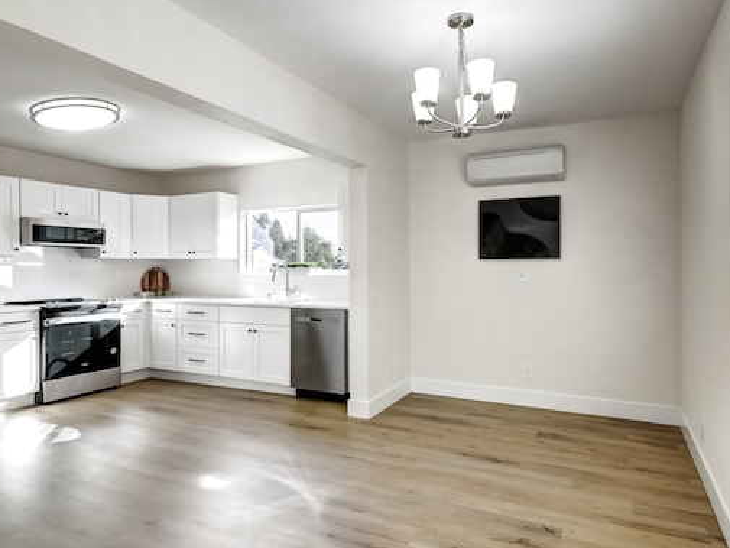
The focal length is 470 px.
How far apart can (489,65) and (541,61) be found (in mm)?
993

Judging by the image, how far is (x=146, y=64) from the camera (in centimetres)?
223

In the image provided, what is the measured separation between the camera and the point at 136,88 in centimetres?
239

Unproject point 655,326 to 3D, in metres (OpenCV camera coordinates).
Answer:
(2.46, 0.44, 3.84)

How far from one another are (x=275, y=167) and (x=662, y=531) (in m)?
5.08

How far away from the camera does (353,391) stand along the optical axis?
422 centimetres

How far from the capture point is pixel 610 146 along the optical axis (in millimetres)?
4011

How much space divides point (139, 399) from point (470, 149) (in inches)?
164

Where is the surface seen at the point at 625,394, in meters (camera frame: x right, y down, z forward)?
(2.26, 1.04, 3.96)

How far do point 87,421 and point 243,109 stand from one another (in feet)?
10.4

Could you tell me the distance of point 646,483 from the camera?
2739mm

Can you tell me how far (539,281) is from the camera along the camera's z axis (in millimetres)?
4298

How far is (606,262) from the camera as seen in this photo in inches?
159

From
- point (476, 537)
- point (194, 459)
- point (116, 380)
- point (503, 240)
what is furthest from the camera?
point (116, 380)

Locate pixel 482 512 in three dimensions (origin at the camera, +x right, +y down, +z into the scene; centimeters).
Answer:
(63, 128, 249)

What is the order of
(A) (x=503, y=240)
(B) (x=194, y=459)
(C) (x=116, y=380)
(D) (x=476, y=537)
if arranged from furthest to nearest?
(C) (x=116, y=380)
(A) (x=503, y=240)
(B) (x=194, y=459)
(D) (x=476, y=537)

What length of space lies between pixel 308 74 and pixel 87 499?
292 centimetres

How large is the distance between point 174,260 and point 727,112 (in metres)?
6.25

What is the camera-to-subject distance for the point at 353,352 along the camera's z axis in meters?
4.20

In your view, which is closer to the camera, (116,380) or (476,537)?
(476,537)

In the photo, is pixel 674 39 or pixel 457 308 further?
pixel 457 308

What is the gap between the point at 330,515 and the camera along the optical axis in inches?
98.8

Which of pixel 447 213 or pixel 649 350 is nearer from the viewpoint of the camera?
pixel 649 350
